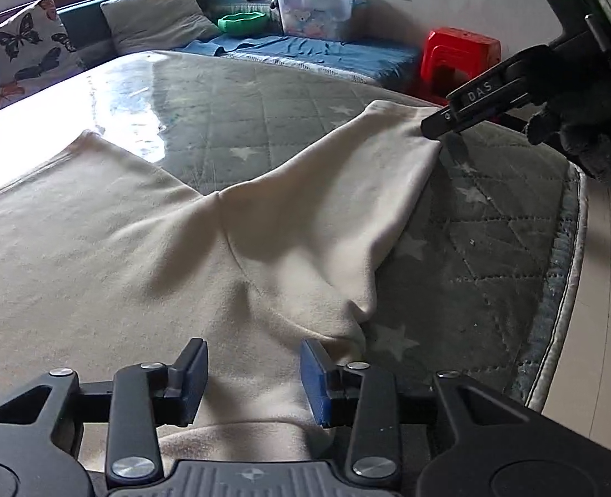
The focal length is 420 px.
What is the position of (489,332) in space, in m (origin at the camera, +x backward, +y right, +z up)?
(-0.195, 0.095, -0.042)

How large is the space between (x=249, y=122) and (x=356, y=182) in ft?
0.473

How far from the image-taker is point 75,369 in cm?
16.4

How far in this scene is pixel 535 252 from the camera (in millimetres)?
242

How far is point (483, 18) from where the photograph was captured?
63.80 inches

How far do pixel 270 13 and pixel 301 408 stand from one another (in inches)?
91.22

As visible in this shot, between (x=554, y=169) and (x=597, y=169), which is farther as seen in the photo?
(x=554, y=169)

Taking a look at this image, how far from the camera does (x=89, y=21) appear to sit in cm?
173.7

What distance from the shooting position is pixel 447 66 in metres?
1.628

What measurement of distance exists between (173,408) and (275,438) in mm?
59

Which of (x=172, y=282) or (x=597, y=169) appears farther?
(x=597, y=169)

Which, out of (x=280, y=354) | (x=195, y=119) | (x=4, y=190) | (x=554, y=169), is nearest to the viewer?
(x=280, y=354)

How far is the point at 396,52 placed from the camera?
1.759m

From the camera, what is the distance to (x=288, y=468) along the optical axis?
0.204 feet

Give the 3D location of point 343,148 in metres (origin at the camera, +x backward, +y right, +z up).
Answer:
(-0.315, 0.030, 0.077)

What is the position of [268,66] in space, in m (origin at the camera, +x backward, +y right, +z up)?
(-0.529, -0.046, 0.248)

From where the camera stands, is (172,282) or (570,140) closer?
(172,282)

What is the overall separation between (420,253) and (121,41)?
2.226 meters

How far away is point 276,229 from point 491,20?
1.954 m

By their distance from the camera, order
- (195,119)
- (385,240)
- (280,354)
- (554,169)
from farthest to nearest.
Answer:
(195,119)
(554,169)
(385,240)
(280,354)

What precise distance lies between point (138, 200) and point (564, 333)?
11.01 inches

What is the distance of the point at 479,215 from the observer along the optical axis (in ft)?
0.890

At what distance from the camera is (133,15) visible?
1849mm
